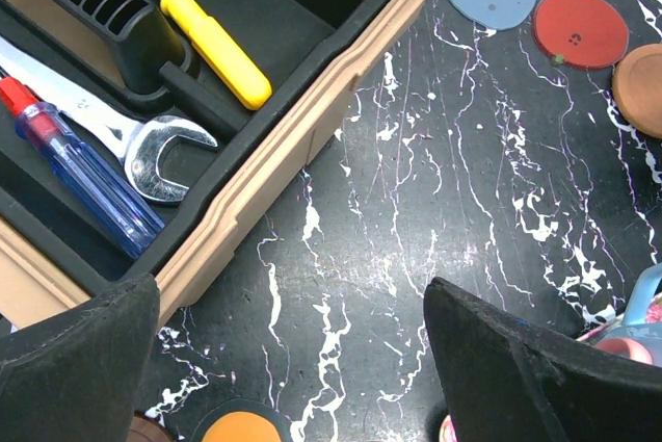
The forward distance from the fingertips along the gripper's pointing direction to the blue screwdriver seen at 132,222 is 6 centimeters.
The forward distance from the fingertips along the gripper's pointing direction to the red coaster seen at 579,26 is 32 centimeters.
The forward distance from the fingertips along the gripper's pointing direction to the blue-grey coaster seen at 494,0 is 34 centimeters.
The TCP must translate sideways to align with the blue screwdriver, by 8 centimeters left.
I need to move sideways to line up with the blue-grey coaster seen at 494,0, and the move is 18 centimeters right.
